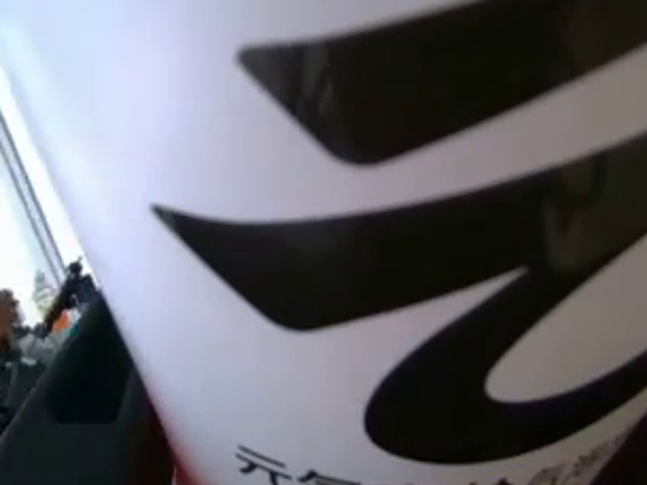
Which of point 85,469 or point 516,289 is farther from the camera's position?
point 85,469

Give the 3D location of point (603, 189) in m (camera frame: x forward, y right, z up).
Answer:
(0.046, 0.019, 0.003)

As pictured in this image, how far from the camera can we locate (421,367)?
0.06 m

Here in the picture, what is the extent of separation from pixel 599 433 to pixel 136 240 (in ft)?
0.16

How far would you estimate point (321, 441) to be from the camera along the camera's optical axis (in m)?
0.06

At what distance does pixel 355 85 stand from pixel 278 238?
1.3 centimetres

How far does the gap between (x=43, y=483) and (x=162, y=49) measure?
0.05m

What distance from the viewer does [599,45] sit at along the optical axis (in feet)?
0.13

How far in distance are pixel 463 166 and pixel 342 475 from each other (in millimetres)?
37

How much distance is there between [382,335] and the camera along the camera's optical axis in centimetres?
5.3

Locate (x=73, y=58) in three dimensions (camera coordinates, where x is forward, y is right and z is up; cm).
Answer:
(4.5, -1.7, 1.2)

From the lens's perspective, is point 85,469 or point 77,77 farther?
point 85,469

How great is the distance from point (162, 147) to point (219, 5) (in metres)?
0.01

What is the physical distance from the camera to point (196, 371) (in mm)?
62

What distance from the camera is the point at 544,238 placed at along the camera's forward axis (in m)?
0.05

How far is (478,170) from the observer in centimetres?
4.4

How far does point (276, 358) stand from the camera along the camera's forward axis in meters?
0.06

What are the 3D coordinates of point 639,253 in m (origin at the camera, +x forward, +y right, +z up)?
(0.051, 0.023, -0.001)

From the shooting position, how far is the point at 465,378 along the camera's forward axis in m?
0.06

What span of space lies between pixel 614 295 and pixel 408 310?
0.02 meters
